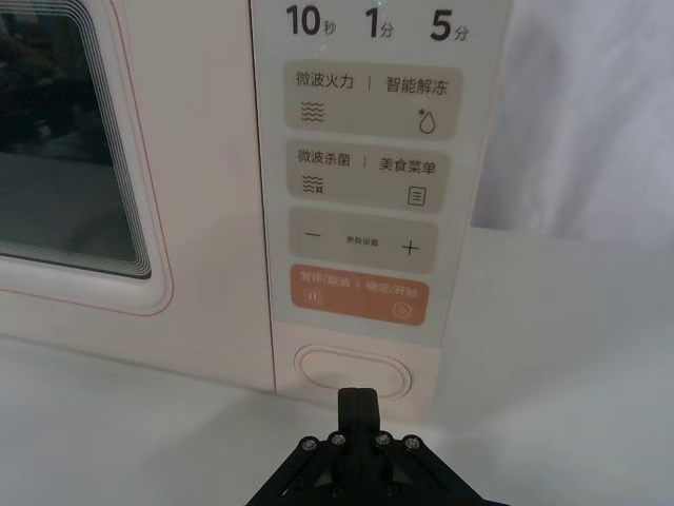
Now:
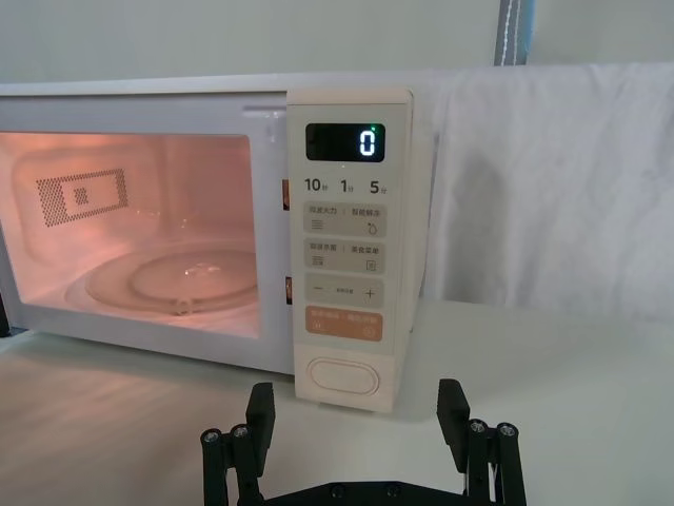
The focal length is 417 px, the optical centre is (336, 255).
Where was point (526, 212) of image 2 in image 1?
[587, 109]
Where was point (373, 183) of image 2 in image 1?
[439, 16]
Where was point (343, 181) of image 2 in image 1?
[372, 12]
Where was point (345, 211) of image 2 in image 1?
[373, 83]
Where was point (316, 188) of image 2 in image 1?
[311, 28]
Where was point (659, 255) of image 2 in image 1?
out of view
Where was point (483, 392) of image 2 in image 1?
[547, 373]
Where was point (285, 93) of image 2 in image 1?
out of view
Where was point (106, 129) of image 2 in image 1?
out of view
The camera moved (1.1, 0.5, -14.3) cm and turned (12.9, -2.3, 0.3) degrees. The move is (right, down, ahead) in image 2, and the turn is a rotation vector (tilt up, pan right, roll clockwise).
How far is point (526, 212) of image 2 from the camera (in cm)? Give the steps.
In image 1: (587, 109)
Lens distortion: small
With the camera's turn undone = (587, 109) rotated by (-12.9, 2.3, -0.3) degrees = (596, 205)
Shift in x = 596 - 526 = 70 px
Pixels from centre = 596 - 336 = 260 px
Depth = (focal length * move right - pixels from centre * move ahead) / shift = (417 * 1.1 - 260 * (-14.3)) / 70 = (458.7 - (-3718)) / 70 = 4176.7 / 70 = 59.7 cm
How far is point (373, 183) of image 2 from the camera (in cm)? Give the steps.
In image 1: (439, 16)
Lens distortion: small
With the camera's turn undone = (439, 16) rotated by (-12.9, 2.3, -0.3) degrees = (445, 126)
Shift in x = 445 - 373 = 72 px
Pixels from centre = 445 - 336 = 109 px
Depth = (focal length * move right - pixels from centre * move ahead) / shift = (417 * 1.1 - 109 * (-14.3)) / 72 = (458.7 - (-1558.7)) / 72 = 2017.4 / 72 = 28.0 cm
